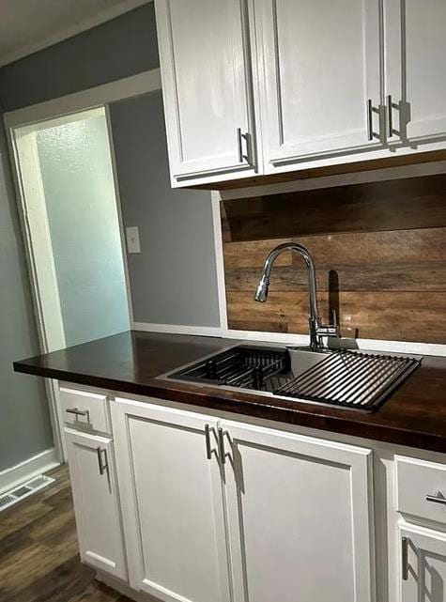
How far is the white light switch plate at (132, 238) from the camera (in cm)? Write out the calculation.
Endpoints: (132, 226), (134, 253)
True size ~ 12.7 cm
Size in pixels = sqrt((134 - 132)**2 + (253 - 226)**2) = 27 px
Focal length ~ 490 px
Depth = focal length * true size / size in pixels = 490 * 12.7 / 27 = 230.5 cm
